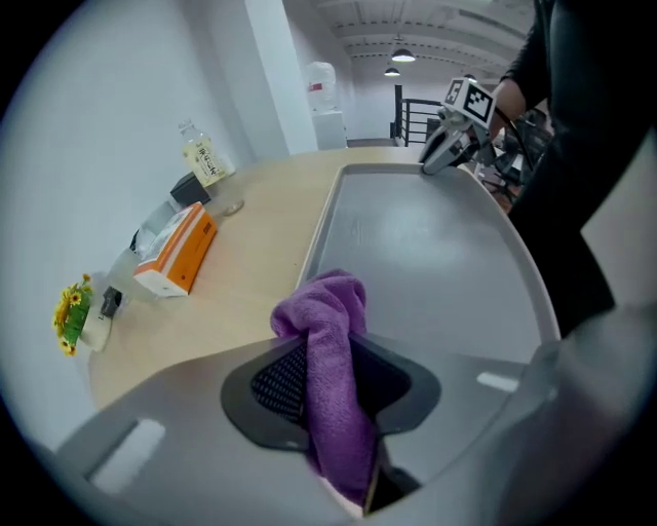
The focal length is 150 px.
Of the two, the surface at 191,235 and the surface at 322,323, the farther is the surface at 191,235.
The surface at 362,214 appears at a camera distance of 0.209m.
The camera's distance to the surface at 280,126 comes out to 0.691m.
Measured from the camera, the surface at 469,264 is 0.136m away.
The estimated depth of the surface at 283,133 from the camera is 0.724m.
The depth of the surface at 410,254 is 0.158m.
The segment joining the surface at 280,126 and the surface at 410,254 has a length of 0.983m.
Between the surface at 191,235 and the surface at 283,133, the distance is 0.864m.
